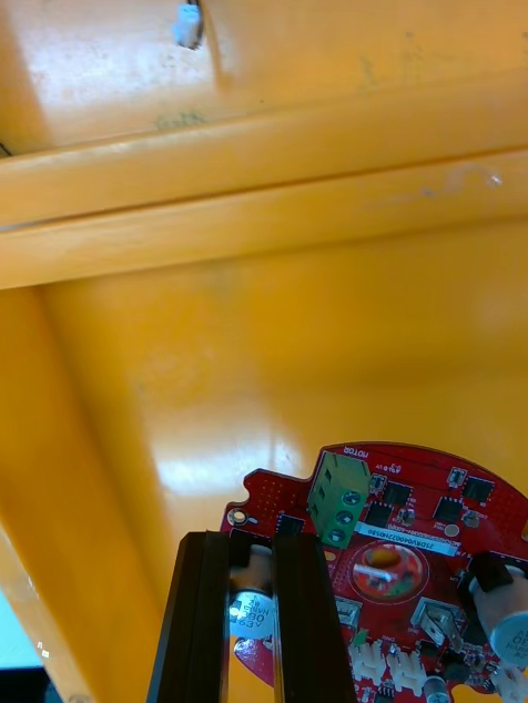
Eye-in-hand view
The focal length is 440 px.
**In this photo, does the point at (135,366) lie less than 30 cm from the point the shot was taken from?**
Yes.

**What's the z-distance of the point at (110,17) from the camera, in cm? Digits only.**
14.0

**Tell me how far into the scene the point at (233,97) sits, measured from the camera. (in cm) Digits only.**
15.0

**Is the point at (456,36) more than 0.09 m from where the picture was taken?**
Yes.

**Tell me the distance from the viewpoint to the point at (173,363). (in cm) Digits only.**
19.6

